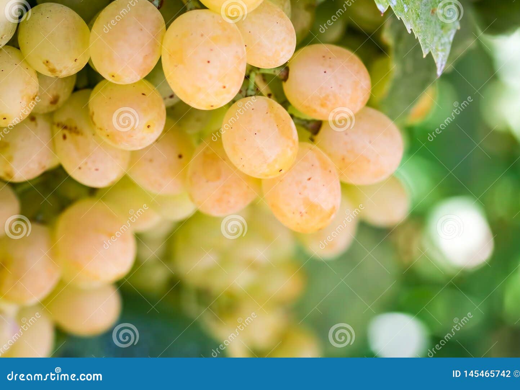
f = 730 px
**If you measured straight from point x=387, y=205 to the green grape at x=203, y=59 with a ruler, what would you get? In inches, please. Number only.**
3.6

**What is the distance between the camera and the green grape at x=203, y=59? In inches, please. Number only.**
6.5

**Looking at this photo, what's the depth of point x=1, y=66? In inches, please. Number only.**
6.8

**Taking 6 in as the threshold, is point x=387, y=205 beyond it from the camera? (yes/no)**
Yes.

